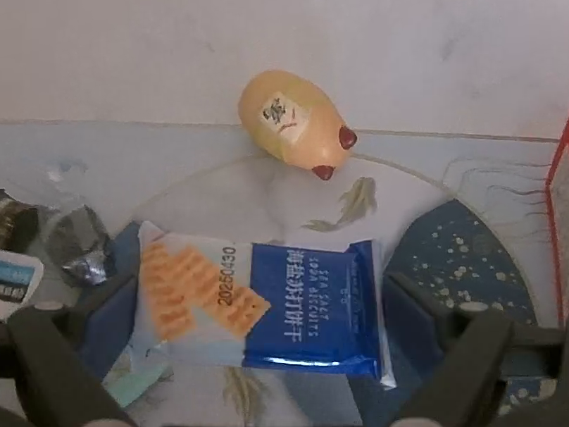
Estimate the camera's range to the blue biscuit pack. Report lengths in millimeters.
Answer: 130 millimeters
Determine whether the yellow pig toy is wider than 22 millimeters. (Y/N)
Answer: Y
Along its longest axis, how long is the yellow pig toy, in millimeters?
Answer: 75 millimeters
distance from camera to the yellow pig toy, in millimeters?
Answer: 292 millimeters
